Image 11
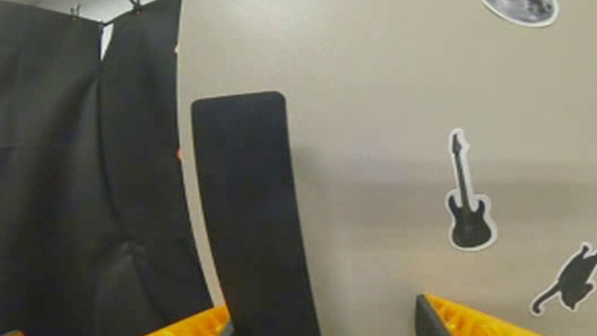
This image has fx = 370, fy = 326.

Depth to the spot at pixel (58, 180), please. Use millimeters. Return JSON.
{"result_mm": 1152}
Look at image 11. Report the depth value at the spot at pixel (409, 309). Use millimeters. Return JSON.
{"result_mm": 146}
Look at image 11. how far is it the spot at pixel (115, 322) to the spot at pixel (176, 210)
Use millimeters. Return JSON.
{"result_mm": 604}
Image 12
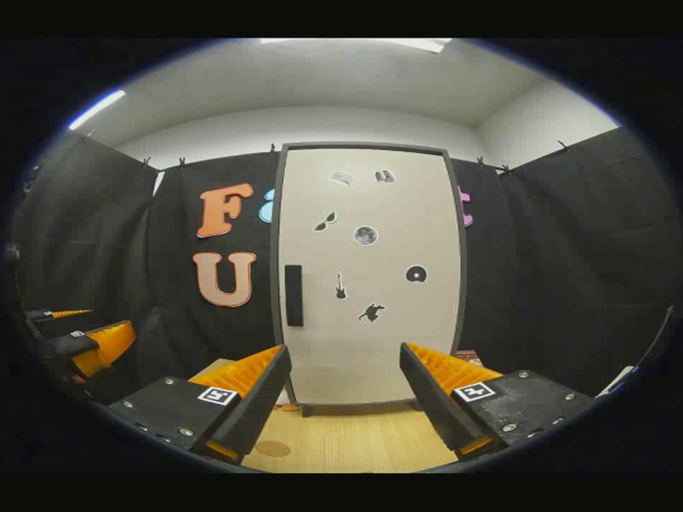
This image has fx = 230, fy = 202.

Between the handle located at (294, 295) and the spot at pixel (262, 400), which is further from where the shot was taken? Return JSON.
{"result": "handle located at (294, 295)"}
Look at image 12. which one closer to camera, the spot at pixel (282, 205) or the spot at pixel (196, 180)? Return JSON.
{"result": "spot at pixel (282, 205)"}
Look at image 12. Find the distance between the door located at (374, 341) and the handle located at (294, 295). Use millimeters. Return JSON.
{"result_mm": 191}
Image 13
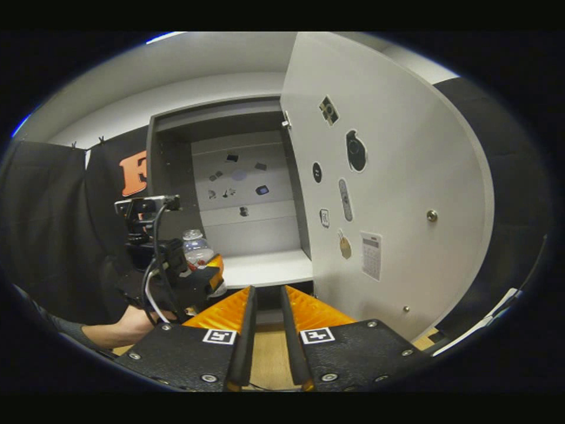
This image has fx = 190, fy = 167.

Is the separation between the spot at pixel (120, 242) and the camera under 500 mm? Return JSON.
{"result": false}
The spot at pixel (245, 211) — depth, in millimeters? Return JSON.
{"result_mm": 821}
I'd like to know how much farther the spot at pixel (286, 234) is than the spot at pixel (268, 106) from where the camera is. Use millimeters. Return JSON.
{"result_mm": 384}
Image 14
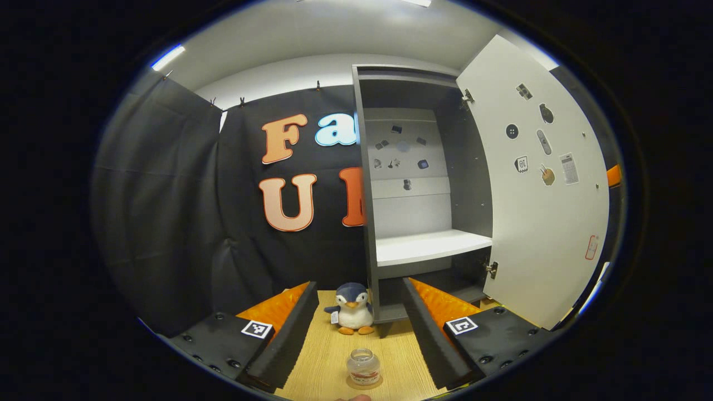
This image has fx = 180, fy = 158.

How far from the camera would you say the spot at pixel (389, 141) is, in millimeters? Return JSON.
{"result_mm": 702}
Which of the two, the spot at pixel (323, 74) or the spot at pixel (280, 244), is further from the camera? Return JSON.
{"result": "spot at pixel (323, 74)"}
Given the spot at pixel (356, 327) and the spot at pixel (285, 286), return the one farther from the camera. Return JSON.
{"result": "spot at pixel (285, 286)"}
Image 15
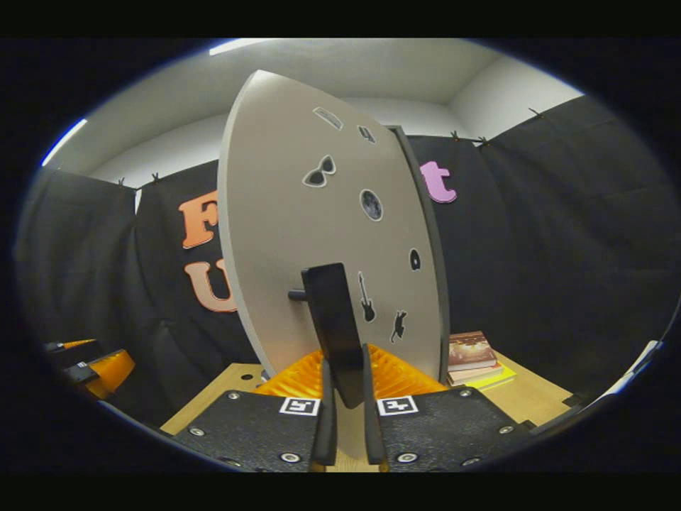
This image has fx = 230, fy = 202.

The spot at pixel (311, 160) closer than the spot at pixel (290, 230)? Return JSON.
{"result": false}
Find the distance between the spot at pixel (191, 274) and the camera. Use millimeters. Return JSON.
{"result_mm": 910}
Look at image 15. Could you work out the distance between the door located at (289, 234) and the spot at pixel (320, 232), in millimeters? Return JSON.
{"result_mm": 25}
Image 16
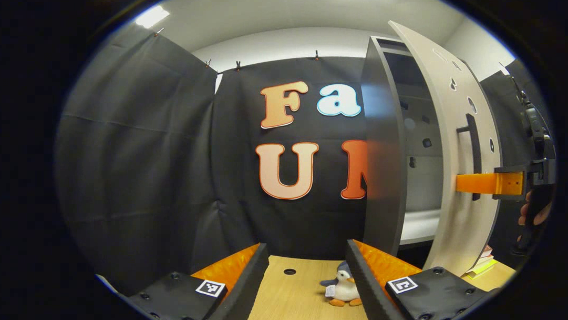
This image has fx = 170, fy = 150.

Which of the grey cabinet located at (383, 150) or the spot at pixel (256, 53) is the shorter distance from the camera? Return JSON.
{"result": "grey cabinet located at (383, 150)"}
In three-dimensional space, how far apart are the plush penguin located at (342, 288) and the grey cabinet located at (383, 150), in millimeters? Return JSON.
{"result_mm": 509}
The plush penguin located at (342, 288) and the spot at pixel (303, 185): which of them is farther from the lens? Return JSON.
{"result": "spot at pixel (303, 185)"}
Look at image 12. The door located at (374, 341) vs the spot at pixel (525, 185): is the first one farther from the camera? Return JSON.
{"result": false}
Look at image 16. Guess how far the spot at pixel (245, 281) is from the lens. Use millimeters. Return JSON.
{"result_mm": 78}
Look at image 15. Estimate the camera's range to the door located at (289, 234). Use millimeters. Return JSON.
{"result_mm": 127}
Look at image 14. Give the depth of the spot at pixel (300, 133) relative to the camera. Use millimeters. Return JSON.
{"result_mm": 901}
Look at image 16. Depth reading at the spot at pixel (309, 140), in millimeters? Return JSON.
{"result_mm": 835}
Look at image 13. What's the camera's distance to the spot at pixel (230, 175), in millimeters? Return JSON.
{"result_mm": 790}
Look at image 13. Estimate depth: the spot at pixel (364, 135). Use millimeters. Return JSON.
{"result_mm": 160}
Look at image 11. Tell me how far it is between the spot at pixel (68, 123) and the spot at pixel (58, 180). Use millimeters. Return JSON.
{"result_mm": 243}
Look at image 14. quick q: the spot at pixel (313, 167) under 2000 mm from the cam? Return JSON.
{"result": true}
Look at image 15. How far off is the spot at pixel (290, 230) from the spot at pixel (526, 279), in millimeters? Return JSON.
{"result_mm": 1375}
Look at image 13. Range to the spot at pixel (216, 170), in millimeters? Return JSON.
{"result_mm": 773}
